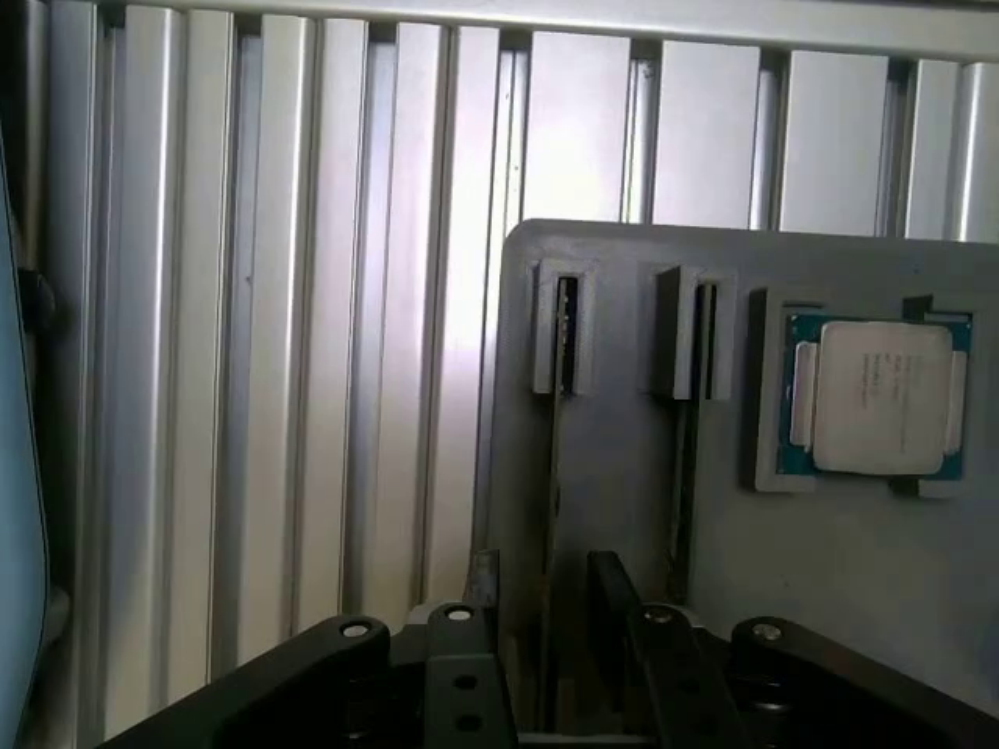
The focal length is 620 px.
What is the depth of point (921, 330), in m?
0.168
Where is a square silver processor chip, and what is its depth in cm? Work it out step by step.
Location: (878, 395)
Edge pixels: (878, 475), (890, 321)
Apparent span = √((890 - 878)² + (475 - 321)²) = 154 px
True span ≈ 4.3 cm
Distance from the camera = focal length · true span / apparent span = 620 · 4.3 / 154 = 17.3 cm
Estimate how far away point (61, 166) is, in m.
0.183
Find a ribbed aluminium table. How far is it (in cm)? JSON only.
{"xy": [283, 312], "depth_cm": 18.8}
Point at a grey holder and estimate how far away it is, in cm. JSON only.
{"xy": [625, 312], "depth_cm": 18.0}
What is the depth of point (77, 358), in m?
0.186
